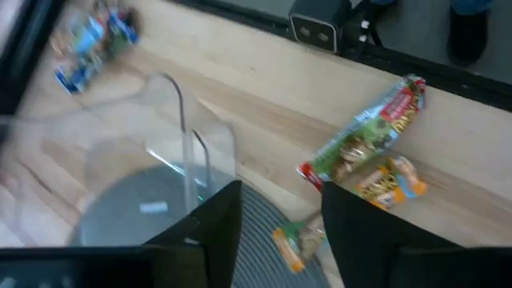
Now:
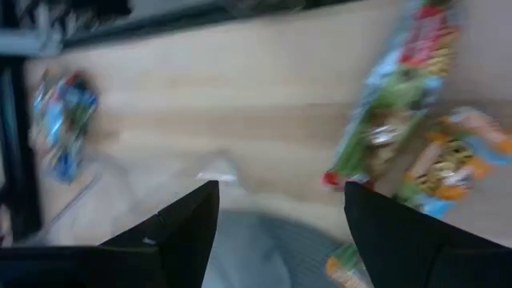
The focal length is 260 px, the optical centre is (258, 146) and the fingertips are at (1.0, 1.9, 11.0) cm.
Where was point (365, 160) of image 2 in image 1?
[334, 167]
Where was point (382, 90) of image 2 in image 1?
[362, 126]
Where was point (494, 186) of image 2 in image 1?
[401, 213]
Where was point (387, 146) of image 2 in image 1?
[351, 163]
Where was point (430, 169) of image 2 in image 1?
[372, 186]
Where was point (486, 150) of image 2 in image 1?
[405, 186]
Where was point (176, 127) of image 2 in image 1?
[198, 90]
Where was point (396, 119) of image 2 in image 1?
[364, 148]
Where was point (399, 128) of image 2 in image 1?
[363, 154]
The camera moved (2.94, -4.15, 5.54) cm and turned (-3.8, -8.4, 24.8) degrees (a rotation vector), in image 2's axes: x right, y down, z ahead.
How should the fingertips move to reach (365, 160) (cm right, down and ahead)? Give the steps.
Same point in image 1: (334, 167)
Lens distortion: small
With the camera's turn undone = (334, 167) rotated by (3.8, 8.4, -24.8) degrees = (375, 107)
Parallax in y = 107 - 160 = -53 px
Pixels from centre = 107 - 146 = -39 px
Depth = (focal length * move down - pixels from centre * move ahead) / parallax = (260 * (-4.15) - (-39) * 5.54) / (-53) = (-1079 - (-216.06)) / (-53) = -862.94 / (-53) = 16.3 cm
Right of the camera = (x - centre x) * depth / focal length = (365 - 258) * 16.3 / 260 = 6.7 cm
Down from the camera = (y - centre y) * depth / focal length = (160 - 146) * 16.3 / 260 = 0.9 cm
Offset = (right, down, depth) - fingertips = (6.7, 0.9, 16.3) - (1.0, 1.9, 11.0) = (5.7, -1.0, 5.3) cm
If I closed now, would that point be between the fingertips? no
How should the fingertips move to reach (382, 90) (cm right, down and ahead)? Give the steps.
Same point in image 1: (362, 126)
Lens distortion: small
With the camera's turn undone = (362, 126) rotated by (3.8, 8.4, -24.8) degrees = (386, 53)
Parallax in y = 53 - 90 = -37 px
Pixels from centre = 53 - 146 = -93 px
Depth = (focal length * move down - pixels from centre * move ahead) / parallax = (260 * (-4.15) - (-93) * 5.54) / (-37) = (-1079 - (-515.22)) / (-37) = -563.78 / (-37) = 15.2 cm
Right of the camera = (x - centre x) * depth / focal length = (382 - 258) * 15.2 / 260 = 7.2 cm
Down from the camera = (y - centre y) * depth / focal length = (90 - 146) * 15.2 / 260 = -3.3 cm
Offset = (right, down, depth) - fingertips = (7.2, -3.3, 15.2) - (1.0, 1.9, 11.0) = (6.2, -5.2, 4.2) cm
If I closed now, would that point be between the fingertips? no
